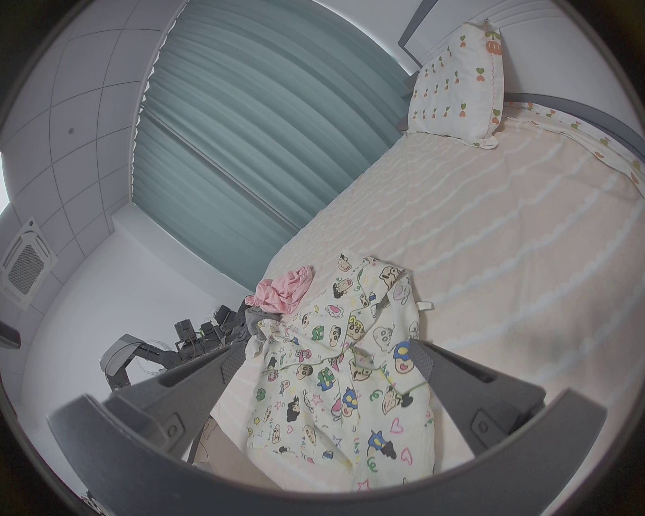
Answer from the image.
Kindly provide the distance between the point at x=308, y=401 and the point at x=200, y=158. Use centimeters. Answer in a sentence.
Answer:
distance from the point at x=308, y=401 to the point at x=200, y=158 is roughly 211.0 centimeters
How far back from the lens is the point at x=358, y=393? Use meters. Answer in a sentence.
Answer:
The range from the camera to the point at x=358, y=393 is 0.234 meters.
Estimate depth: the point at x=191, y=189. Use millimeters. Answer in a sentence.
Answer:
The point at x=191, y=189 sits 1650 millimeters from the camera.
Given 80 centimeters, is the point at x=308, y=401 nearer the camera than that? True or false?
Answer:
True
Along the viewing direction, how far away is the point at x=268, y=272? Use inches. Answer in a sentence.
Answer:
The point at x=268, y=272 has a depth from the camera of 60.0 inches.
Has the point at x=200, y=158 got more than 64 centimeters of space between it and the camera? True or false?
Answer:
True
